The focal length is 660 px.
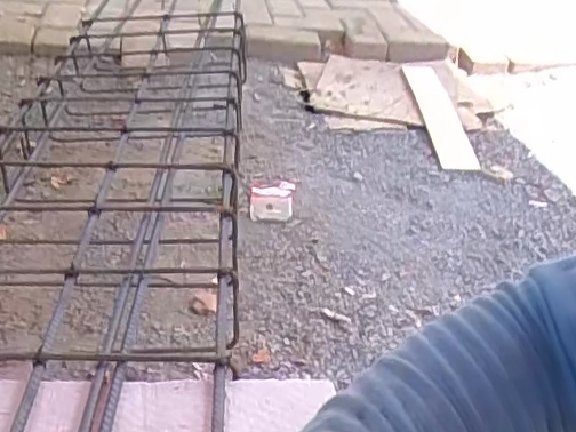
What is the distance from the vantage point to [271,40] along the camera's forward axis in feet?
5.80

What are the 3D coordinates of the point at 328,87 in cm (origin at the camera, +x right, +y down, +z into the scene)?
(10.0, -31.7, 164.7)

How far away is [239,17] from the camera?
4.719 feet

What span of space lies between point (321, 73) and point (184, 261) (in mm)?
872

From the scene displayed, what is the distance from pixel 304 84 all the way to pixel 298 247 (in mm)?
729

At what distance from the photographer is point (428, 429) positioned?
28.3 cm

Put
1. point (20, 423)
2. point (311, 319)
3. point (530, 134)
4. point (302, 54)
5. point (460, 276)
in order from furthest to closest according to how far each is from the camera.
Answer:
point (302, 54) > point (530, 134) > point (460, 276) > point (311, 319) > point (20, 423)

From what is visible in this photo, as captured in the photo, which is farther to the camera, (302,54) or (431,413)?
(302,54)

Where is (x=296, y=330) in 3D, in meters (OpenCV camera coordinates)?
(0.012, 0.162, 0.936)

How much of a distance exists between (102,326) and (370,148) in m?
0.71

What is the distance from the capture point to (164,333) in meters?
0.91

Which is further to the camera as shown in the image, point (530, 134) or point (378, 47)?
point (378, 47)

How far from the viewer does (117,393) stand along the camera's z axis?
0.57 meters

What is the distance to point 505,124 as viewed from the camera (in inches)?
62.70

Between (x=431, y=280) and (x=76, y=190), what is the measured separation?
0.65m

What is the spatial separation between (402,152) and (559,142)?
41.8 centimetres

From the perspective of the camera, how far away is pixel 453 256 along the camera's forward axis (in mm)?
1127

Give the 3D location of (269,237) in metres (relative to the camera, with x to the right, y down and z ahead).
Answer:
(-0.032, 0.036, 1.123)

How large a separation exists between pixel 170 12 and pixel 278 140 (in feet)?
1.23

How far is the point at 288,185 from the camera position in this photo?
1257 millimetres

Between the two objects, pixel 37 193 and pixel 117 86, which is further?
pixel 117 86

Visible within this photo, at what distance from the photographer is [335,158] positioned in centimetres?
134.0

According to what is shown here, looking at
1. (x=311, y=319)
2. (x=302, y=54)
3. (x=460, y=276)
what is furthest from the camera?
(x=302, y=54)
